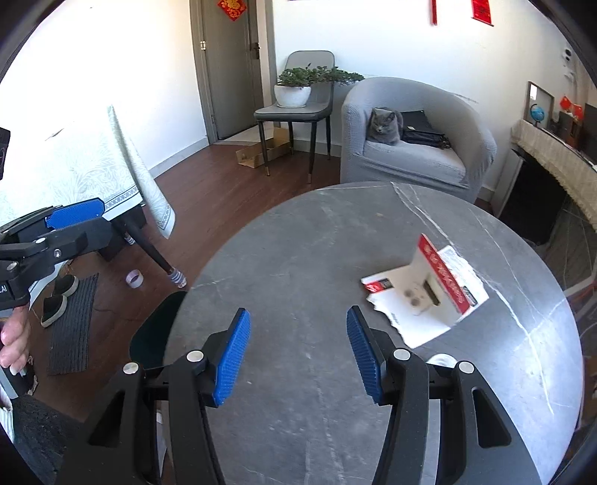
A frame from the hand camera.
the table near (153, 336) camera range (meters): 0.449
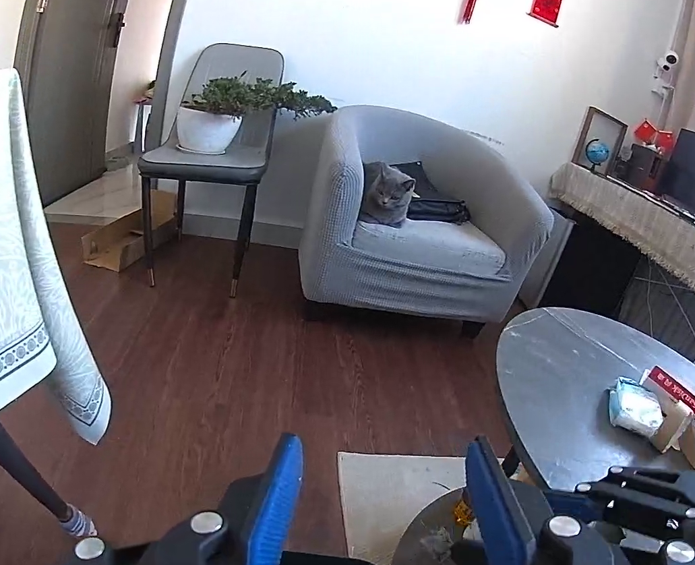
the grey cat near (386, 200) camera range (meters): 1.080
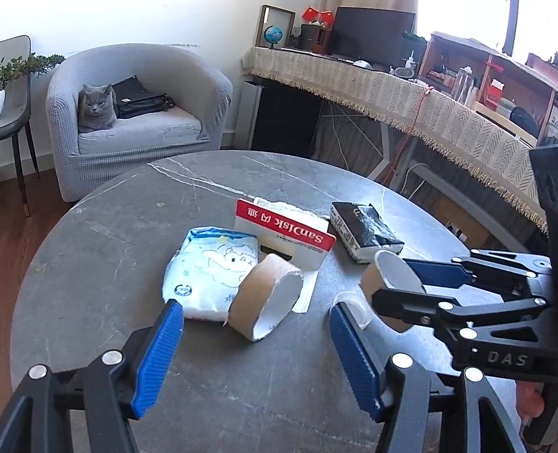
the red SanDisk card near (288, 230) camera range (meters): 0.194
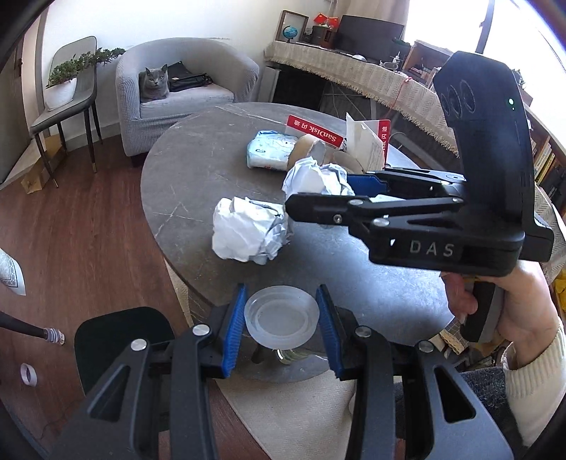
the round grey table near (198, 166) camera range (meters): 0.209
